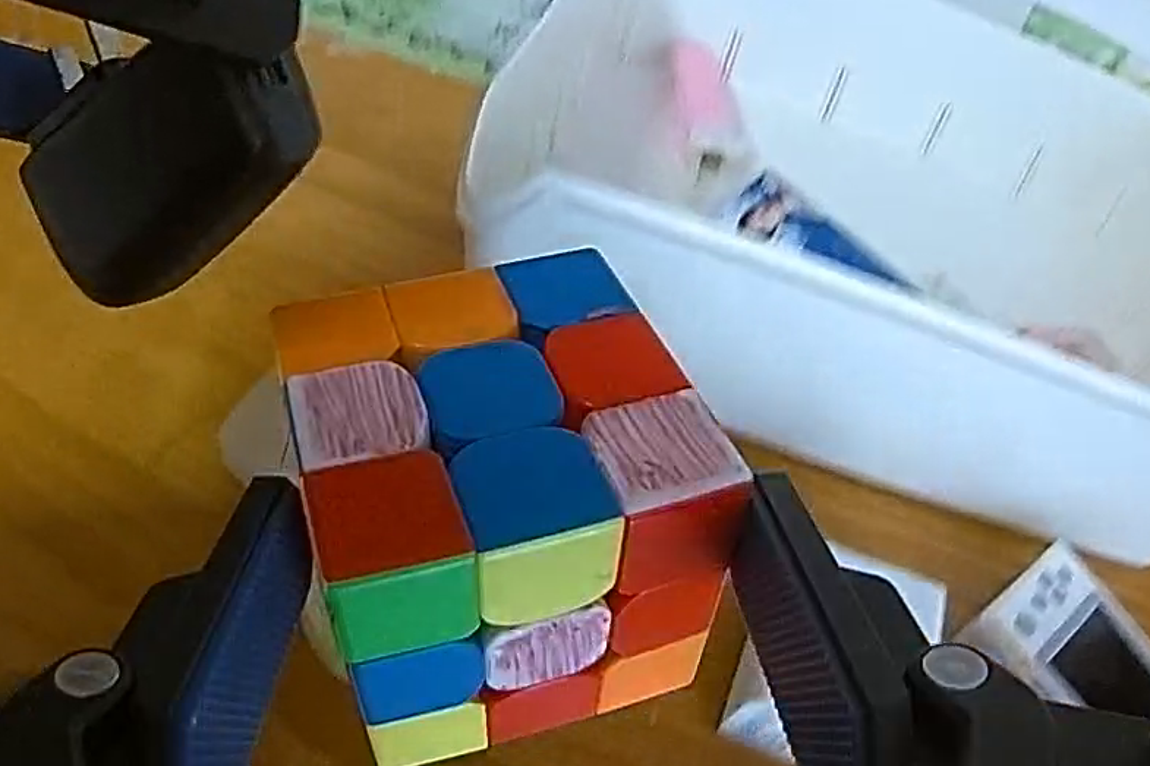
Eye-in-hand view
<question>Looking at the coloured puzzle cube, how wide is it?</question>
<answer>about 55mm</answer>
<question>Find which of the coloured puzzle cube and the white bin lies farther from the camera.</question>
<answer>the white bin</answer>
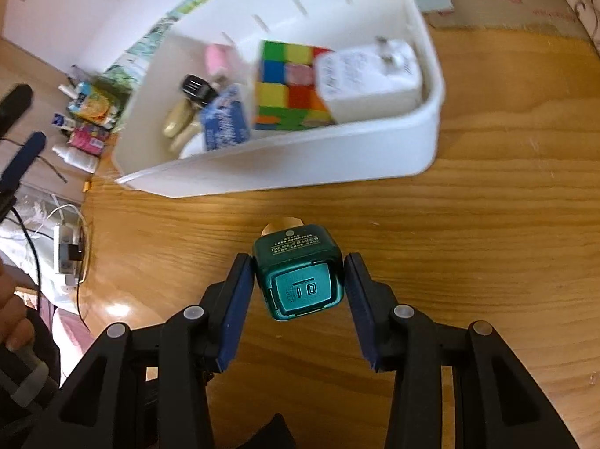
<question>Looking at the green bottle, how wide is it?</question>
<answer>about 36mm</answer>
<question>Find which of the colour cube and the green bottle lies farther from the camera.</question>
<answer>the colour cube</answer>
